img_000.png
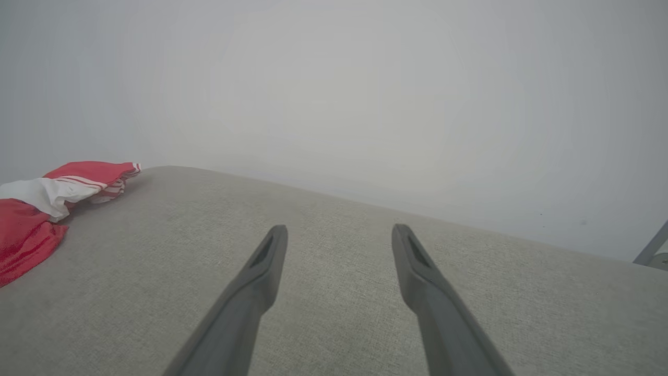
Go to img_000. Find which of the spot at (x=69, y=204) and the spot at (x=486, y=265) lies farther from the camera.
spot at (x=69, y=204)
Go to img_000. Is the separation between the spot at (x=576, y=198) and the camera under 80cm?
Yes
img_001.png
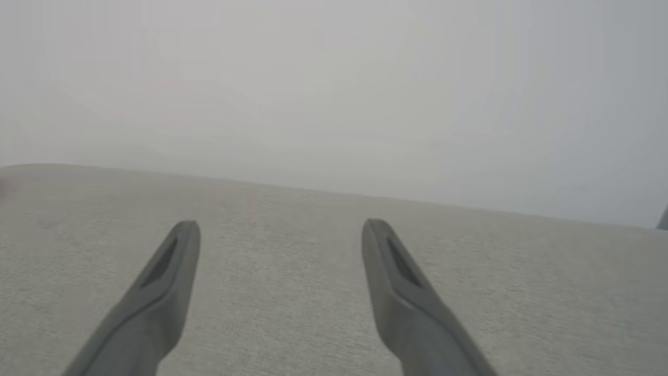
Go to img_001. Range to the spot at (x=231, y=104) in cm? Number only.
57.7
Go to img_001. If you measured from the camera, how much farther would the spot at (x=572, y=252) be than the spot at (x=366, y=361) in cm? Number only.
10.8
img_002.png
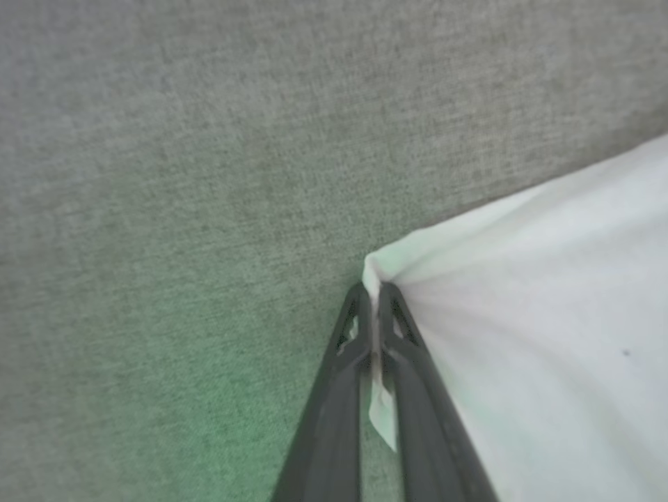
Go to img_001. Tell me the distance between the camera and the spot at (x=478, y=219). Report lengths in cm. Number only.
41.8
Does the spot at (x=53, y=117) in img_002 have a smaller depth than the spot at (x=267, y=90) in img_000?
Yes
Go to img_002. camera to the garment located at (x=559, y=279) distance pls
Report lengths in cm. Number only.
9.0
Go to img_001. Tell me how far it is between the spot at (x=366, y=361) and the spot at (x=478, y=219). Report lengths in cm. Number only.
20.6
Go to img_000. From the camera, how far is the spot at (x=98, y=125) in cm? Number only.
77.9
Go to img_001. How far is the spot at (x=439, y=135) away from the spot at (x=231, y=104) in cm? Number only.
29.6
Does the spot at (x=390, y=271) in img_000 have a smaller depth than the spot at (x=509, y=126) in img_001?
Yes
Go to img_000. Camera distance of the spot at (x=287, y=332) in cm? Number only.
21.7
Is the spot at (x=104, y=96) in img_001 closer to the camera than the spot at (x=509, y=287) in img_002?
No
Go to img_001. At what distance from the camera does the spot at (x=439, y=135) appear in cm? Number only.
56.1
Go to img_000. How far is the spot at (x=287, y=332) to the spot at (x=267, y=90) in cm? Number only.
44.3
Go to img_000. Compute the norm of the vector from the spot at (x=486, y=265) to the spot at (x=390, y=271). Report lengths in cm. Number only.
10.6
